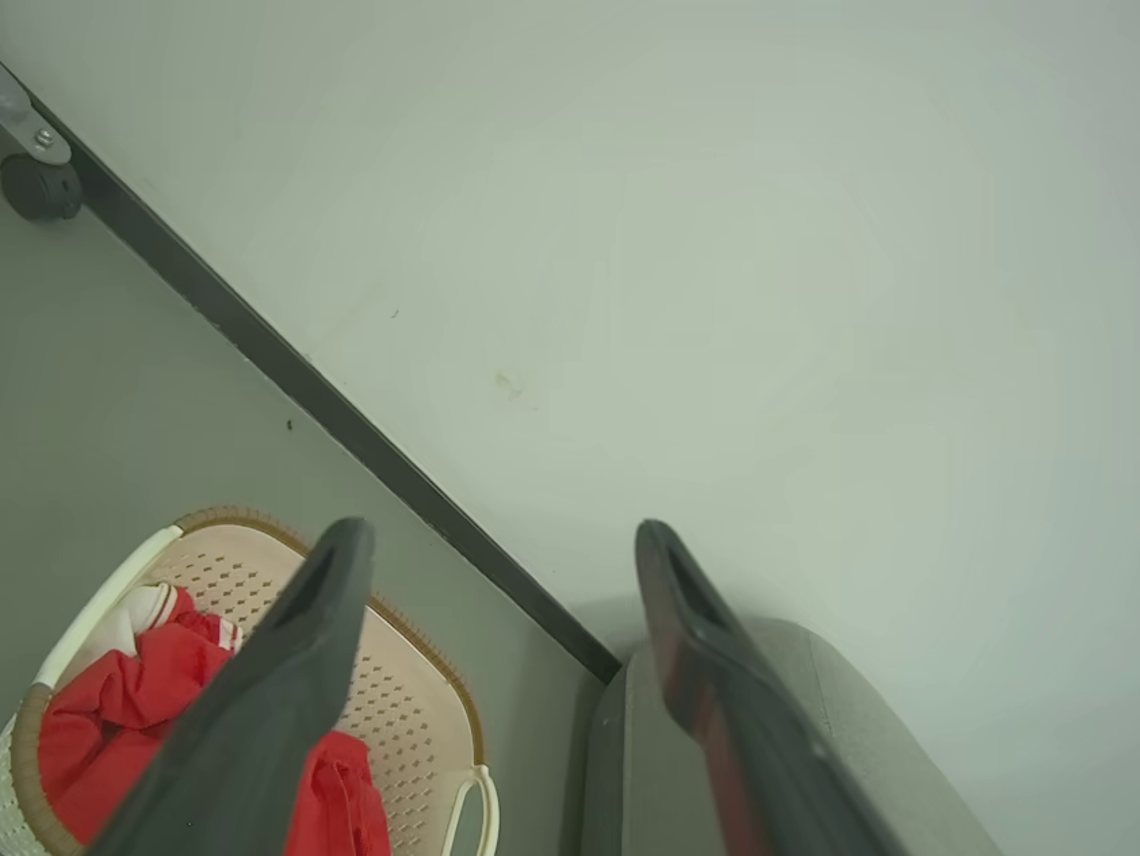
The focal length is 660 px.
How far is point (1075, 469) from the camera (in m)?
0.59
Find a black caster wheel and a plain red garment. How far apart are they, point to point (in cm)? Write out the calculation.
Black caster wheel: pixel (39, 187), depth ≈ 53.0 cm
Plain red garment: pixel (111, 713), depth ≈ 38.7 cm
Offset in the image plane ≈ 42.4 cm
Depth offset = 53.0 - 38.7 = 14.3 cm
Total distance = √(offset in the image plane² + depth offset²) = √(42.4² + 14.3²) = 44.7 cm
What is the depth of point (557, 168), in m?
0.53
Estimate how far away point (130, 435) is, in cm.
54.7
